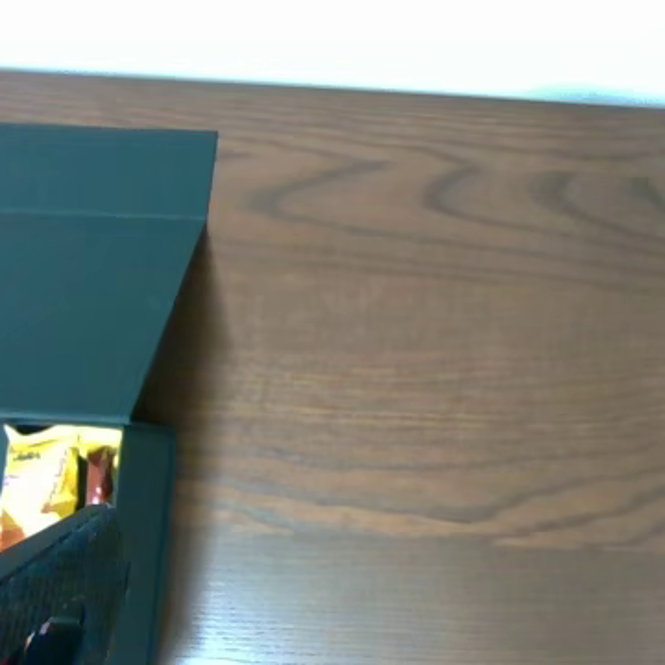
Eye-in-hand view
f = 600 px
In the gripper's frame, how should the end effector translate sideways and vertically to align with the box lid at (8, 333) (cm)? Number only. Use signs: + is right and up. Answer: -26.0, -9.1
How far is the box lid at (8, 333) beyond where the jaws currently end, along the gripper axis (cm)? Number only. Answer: 27.6
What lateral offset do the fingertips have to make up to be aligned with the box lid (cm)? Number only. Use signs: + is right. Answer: -26.0
